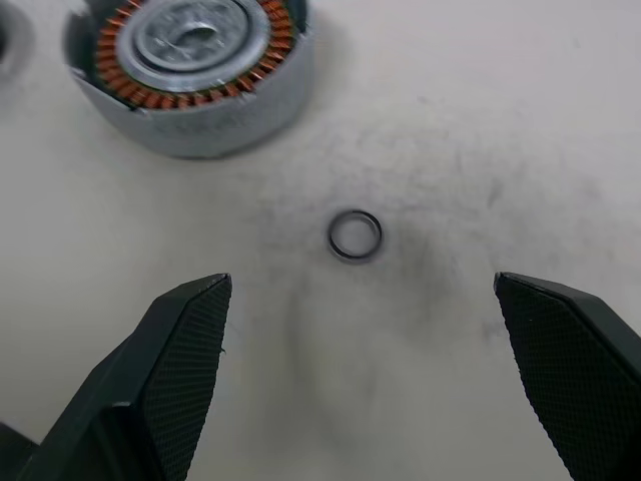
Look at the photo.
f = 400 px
Which one is more distant from the lens: the point at [380, 425] or the point at [252, 81]? the point at [252, 81]
How much farther from the camera is the point at [207, 172] than the point at [215, 115]? about 20 mm
is the point at [486, 118] nearer to camera compared to the point at [439, 321] no
Where along the depth axis is the point at [571, 140], counting from the camera? about 155 mm
How far is the point at [380, 425] from the point at [207, 172]? about 109 mm
Next, the distance between the point at [439, 321] and the point at [571, 140]. about 93 mm
